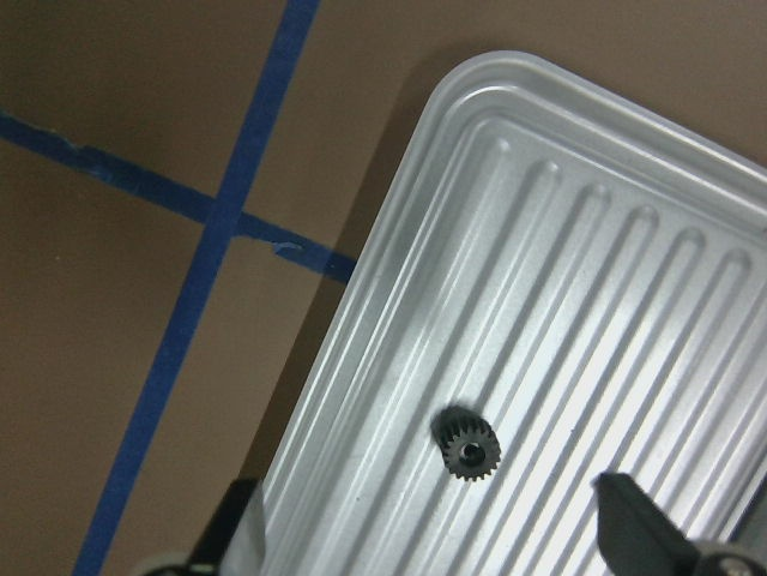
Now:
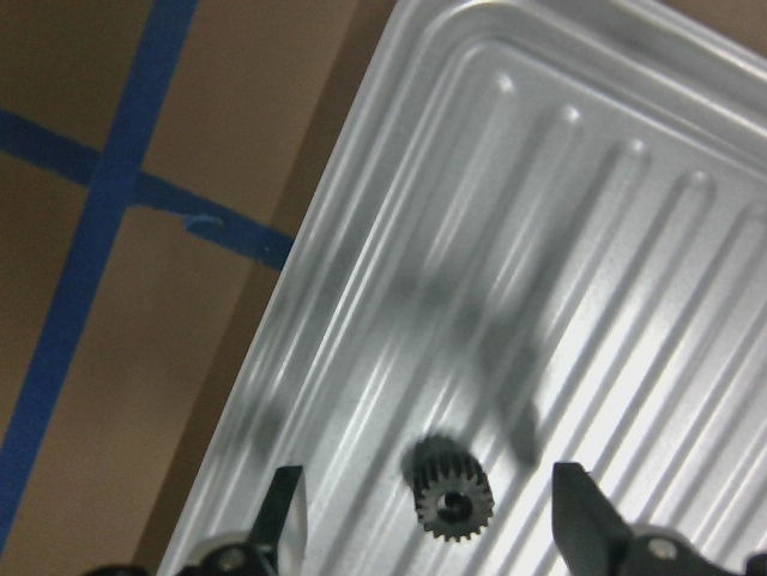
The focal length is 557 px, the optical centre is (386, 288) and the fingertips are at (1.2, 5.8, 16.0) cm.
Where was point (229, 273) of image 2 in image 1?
[305, 284]
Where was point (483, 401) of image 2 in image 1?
[491, 377]
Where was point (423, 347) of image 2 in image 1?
[447, 337]
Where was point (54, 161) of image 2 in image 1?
[180, 205]
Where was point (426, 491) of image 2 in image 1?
[451, 442]
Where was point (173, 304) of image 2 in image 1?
[264, 308]
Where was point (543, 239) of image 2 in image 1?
[534, 257]
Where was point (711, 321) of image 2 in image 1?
[659, 314]
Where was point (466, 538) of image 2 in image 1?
[481, 478]
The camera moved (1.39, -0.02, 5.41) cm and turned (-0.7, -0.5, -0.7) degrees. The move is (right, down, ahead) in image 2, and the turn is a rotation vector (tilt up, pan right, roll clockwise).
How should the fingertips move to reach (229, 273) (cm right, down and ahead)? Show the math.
In image 1: (305, 284)
Lens distortion: small
Without the rotation = (305, 284) rotated by (0.7, 0.5, 0.7) degrees = (310, 276)
Shift in x = 310 - 229 = 81 px
Pixels from centre = 310 - 386 = -76 px
Depth = (focal length * move right - pixels from centre * move ahead) / shift = (557 * 1.39 - (-76) * 5.41) / 81 = (774.23 - (-411.16)) / 81 = 1185.39 / 81 = 14.6 cm
Right of the camera = (x - centre x) * depth / focal length = (229 - 386) * 14.6 / 557 = -4.1 cm
Down from the camera = (y - centre y) * depth / focal length = (273 - 288) * 14.6 / 557 = -0.4 cm
From the fingertips = (right, down, depth) - fingertips = (-4.1, -0.4, 14.6) - (1.2, 5.8, 16.0) = (-5.3, -6.2, -1.4) cm
Is that point where the fingertips would close? no
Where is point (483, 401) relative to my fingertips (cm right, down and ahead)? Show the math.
In image 1: (491, 377)
Lens distortion: small
Without the rotation = (491, 377) rotated by (0.7, 0.5, 0.7) degrees = (495, 371)
Shift in y = 371 - 401 = -30 px
Pixels from centre = 371 - 288 = 83 px
Depth = (focal length * move down - pixels from centre * move ahead) / shift = (557 * (-0.02) - 83 * 5.41) / (-30) = (-11.14 - 449.03) / (-30) = -460.17 / (-30) = 15.3 cm
Right of the camera = (x - centre x) * depth / focal length = (483 - 386) * 15.3 / 557 = 2.7 cm
Down from the camera = (y - centre y) * depth / focal length = (401 - 288) * 15.3 / 557 = 3.1 cm
From the fingertips = (right, down, depth) - fingertips = (2.7, 3.1, 15.3) - (1.2, 5.8, 16.0) = (1.5, -2.7, -0.7) cm
Is that point where the fingertips would close? no
